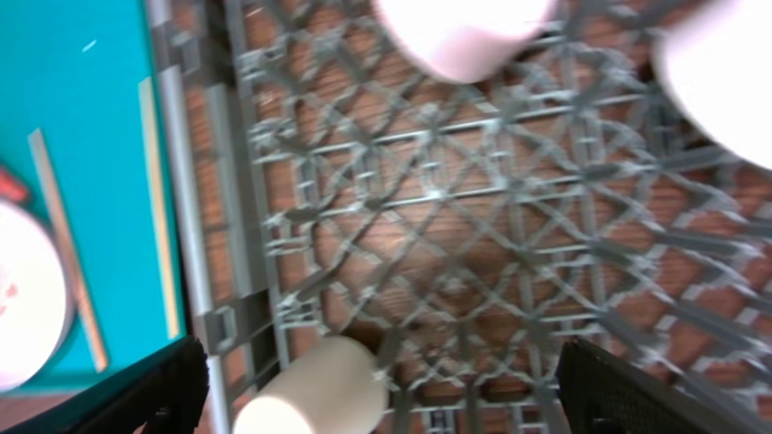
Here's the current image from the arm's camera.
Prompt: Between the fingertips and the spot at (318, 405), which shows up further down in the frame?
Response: the spot at (318, 405)

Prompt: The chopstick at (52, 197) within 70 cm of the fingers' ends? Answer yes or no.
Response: yes

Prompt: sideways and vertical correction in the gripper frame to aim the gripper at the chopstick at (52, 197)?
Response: left 32.8 cm, then down 7.1 cm

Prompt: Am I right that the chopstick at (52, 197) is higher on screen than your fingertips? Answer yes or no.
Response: yes

